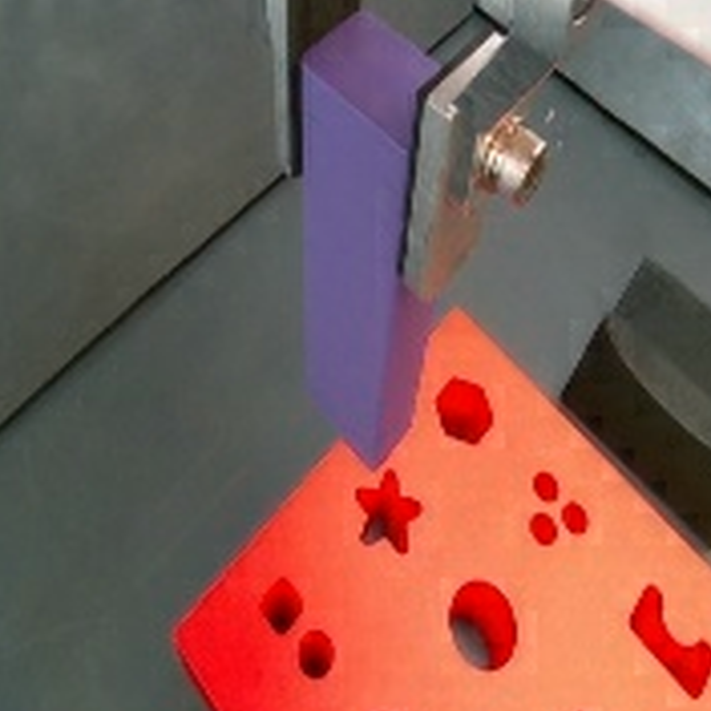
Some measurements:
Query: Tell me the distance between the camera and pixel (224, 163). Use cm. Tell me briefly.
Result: Roughly 47.1 cm.
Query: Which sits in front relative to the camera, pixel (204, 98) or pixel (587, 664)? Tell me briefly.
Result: pixel (587, 664)
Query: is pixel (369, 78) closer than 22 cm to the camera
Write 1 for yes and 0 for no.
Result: 1
